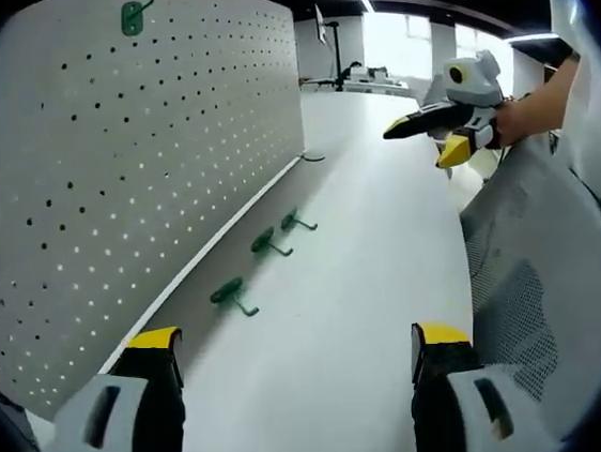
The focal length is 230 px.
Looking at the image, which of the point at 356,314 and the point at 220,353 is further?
the point at 356,314

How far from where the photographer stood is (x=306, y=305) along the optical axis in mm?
229

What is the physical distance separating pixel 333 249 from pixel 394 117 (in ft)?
2.838

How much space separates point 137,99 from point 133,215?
0.119m

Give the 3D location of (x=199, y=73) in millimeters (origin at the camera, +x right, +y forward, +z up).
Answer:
(-122, 209, 185)

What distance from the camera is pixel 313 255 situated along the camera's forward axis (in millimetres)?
285

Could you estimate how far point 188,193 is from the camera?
0.253 meters

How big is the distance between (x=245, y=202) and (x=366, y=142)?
41.0 cm

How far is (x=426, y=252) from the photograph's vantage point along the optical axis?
0.883ft

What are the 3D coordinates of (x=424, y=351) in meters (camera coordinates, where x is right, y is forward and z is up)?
(0.049, 0.070, -0.050)

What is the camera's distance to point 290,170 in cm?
48.1

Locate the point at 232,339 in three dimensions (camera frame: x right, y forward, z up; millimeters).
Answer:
(-68, 202, -114)

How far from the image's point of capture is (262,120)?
1.175 ft

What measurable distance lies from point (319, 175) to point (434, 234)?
25.4cm

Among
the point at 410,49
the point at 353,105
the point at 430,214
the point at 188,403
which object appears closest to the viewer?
the point at 188,403

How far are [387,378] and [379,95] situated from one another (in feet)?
6.046

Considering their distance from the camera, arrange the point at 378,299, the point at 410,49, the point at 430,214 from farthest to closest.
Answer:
the point at 410,49 > the point at 430,214 > the point at 378,299

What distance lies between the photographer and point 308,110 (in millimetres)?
1020

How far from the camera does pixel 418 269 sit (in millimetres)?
250

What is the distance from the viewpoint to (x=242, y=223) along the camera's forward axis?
0.350 m

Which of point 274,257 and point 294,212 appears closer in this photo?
point 274,257

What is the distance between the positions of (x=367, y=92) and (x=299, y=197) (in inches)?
135.82

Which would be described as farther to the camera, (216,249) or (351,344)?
(216,249)
